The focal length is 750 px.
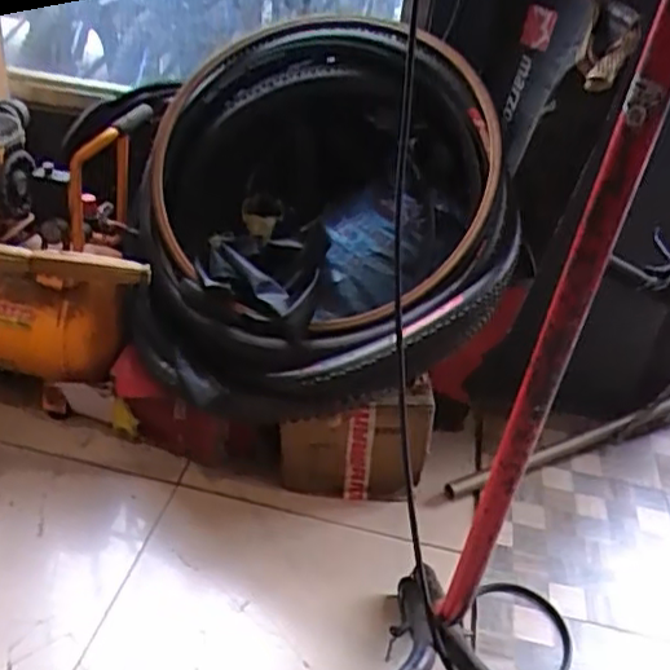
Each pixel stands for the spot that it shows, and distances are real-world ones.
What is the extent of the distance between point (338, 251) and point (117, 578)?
0.701 m

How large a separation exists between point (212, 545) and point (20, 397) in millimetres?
545

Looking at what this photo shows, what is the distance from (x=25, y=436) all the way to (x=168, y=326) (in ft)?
1.322

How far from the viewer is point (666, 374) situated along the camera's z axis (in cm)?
152.2

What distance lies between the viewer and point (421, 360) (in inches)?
51.74

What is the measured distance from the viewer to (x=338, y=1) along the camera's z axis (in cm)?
164.8

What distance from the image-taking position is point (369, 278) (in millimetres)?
1372

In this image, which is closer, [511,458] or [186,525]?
[511,458]

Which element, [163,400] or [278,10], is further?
[278,10]

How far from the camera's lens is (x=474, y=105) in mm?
1262

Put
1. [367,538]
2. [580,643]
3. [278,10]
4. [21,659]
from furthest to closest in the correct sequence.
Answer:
[278,10] → [367,538] → [580,643] → [21,659]

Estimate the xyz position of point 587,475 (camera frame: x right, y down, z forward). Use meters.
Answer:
(0.548, 0.304, 1.633)

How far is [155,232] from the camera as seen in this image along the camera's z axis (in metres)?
1.454

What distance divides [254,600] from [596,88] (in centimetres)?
103.2

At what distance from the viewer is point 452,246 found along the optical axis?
1345 mm

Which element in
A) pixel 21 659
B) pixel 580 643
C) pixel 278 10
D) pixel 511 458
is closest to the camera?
pixel 511 458

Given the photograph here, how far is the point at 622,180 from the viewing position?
71.6 cm

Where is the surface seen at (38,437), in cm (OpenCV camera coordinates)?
(-60.1, 20.8, 152.0)

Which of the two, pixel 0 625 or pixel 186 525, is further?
pixel 186 525

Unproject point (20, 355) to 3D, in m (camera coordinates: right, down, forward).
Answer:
(-0.604, 0.039, 1.442)

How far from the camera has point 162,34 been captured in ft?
5.684

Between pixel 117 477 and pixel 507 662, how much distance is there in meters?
0.778

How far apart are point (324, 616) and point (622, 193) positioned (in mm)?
866
